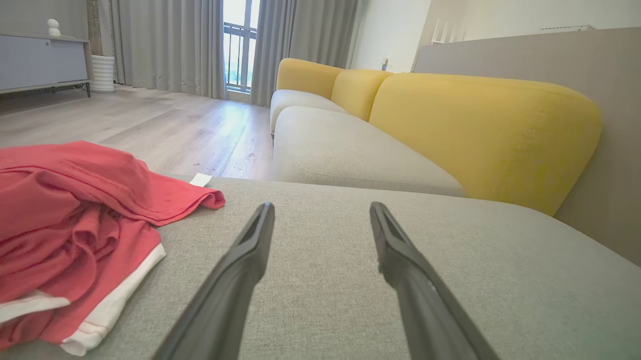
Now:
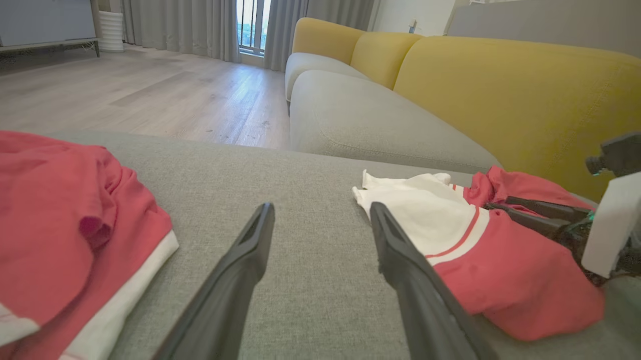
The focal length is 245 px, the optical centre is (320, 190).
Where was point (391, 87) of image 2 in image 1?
[367, 119]
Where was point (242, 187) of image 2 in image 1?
[218, 210]
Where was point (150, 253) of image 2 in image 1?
[144, 258]
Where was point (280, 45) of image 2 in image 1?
[265, 82]
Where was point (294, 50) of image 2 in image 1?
[278, 87]
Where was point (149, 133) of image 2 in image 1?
hidden
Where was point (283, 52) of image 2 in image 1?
[268, 89]
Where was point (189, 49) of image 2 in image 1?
[178, 88]
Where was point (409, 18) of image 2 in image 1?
[381, 57]
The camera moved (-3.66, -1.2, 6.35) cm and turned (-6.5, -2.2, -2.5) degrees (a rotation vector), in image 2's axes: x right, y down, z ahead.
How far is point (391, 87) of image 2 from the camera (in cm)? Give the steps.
Match in image 1: (367, 119)
Lens distortion: small
With the camera's turn undone = (367, 119) rotated by (6.5, 2.2, 2.5) degrees = (383, 89)
Parallax in x = 383 - 391 = -8 px, too small to triangulate
Depth by eye ≈ 157.3 cm
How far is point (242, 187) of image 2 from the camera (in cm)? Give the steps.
Match in image 1: (218, 210)
Lens distortion: small
With the camera's turn undone = (218, 210) rotated by (6.5, 2.2, 2.5) degrees = (229, 178)
Parallax in x = 229 - 242 = -13 px
Pixels from centre = 229 - 320 = -91 px
Depth = (focal length × move right - pixels from centre × move ahead) / parallax = (245 × (-3.66) - (-91) × 6.35) / (-13) = (-896.7 - (-577.85)) / (-13) = -318.85 / (-13) = 24.5 cm
